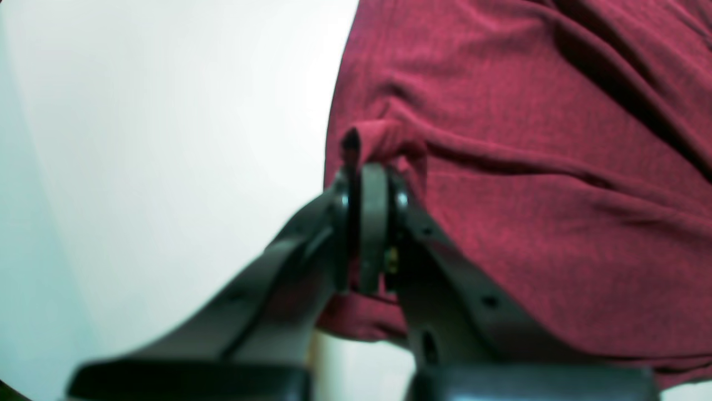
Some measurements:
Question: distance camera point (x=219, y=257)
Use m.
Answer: 0.157 m

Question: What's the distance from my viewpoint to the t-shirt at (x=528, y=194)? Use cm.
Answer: 17.6 cm

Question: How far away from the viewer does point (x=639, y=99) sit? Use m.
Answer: 0.187 m

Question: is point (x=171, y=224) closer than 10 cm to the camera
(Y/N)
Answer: N

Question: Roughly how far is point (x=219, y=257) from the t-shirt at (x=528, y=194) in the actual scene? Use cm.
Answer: 17.5 cm

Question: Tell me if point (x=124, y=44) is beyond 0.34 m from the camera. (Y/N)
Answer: N

